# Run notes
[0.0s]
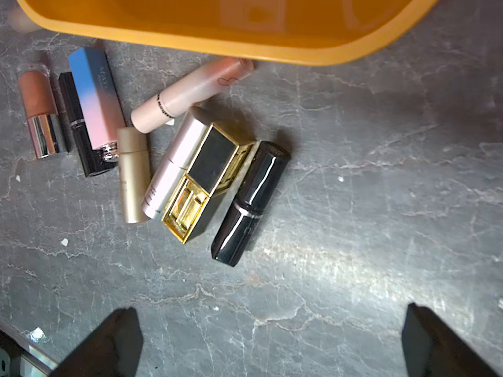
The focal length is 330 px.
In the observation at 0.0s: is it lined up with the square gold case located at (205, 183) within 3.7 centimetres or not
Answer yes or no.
no

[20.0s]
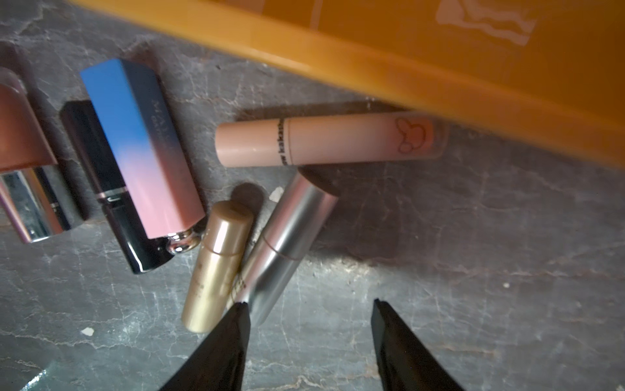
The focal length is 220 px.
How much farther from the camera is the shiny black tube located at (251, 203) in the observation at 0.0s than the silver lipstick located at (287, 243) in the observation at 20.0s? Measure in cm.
10.1

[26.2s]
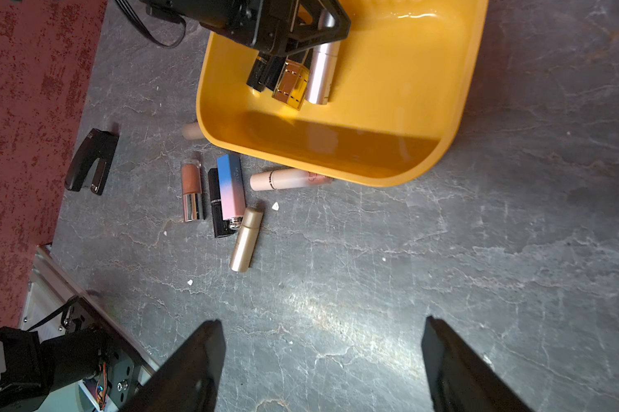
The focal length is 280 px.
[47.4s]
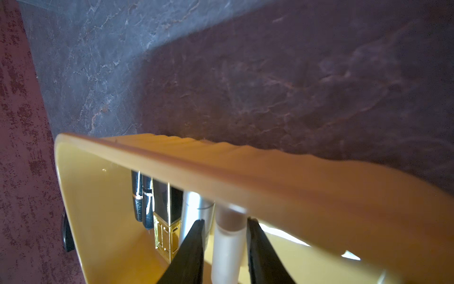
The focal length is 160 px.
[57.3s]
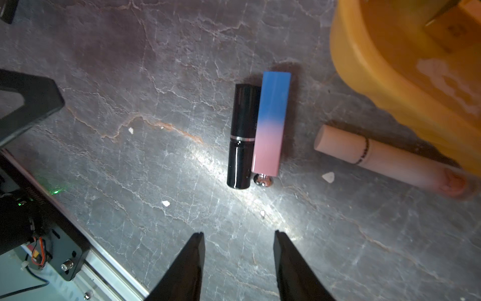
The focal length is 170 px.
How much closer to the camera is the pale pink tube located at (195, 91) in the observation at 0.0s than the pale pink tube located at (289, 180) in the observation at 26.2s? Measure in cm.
6.8

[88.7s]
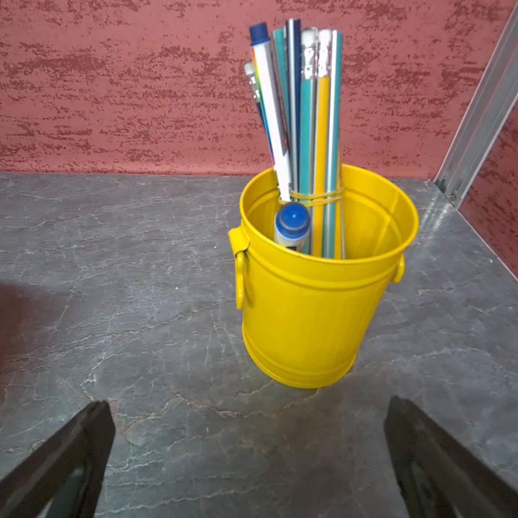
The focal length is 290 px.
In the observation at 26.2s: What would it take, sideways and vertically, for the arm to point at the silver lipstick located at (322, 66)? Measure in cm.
0.1 right, 6.0 up

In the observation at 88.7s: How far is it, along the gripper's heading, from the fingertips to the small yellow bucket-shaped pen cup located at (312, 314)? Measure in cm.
6.1

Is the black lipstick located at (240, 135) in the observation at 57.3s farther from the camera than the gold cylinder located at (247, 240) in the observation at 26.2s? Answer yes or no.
no

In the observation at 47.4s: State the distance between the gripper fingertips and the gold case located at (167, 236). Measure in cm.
6.3

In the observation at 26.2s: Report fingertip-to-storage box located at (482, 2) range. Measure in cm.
19.2

